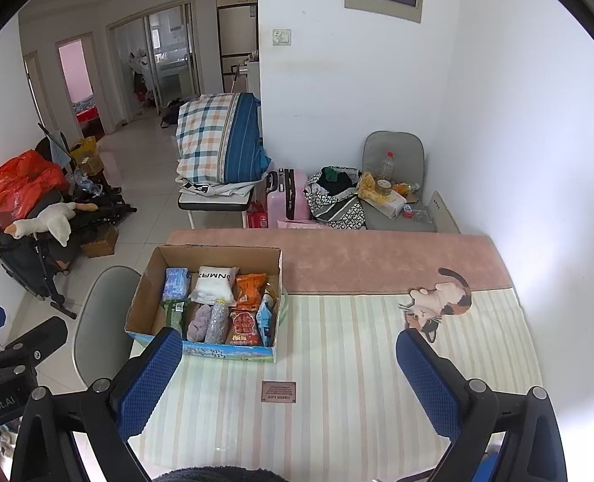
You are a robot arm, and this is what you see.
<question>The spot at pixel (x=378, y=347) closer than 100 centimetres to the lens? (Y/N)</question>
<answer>Y</answer>
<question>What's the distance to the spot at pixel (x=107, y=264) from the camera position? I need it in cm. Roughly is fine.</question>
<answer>157</answer>
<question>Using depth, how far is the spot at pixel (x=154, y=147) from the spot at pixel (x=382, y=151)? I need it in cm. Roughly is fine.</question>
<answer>284</answer>
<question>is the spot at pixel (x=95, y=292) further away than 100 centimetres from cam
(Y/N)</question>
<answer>N</answer>
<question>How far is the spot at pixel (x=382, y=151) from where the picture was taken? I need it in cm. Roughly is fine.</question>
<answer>134</answer>
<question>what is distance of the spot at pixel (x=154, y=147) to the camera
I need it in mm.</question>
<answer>2823</answer>
